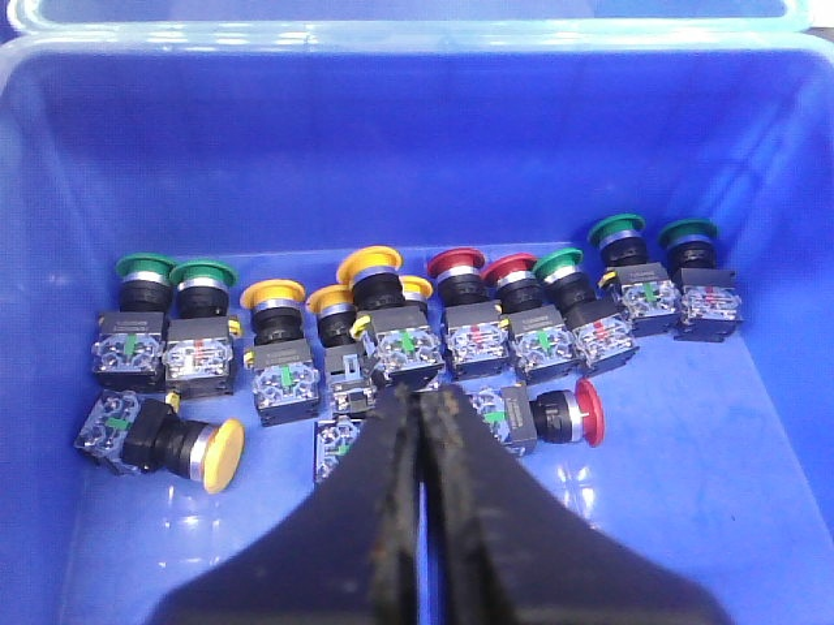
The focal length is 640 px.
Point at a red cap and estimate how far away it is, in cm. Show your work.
Pixel: (523, 261)
Opposite edges: (482, 277), (535, 256)
Size in pixels = sqrt((535 - 482)^2 + (277 - 256)^2) = 57 px
Actual size ≈ 3.5 cm
Distance from the camera = focal length * actual size / size in pixels = 640 * 3.5 / 57 = 39.3 cm
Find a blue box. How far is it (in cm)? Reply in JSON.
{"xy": [270, 156], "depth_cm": 35.2}
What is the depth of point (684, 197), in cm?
42.4
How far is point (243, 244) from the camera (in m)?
0.41
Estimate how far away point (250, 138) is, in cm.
34.0
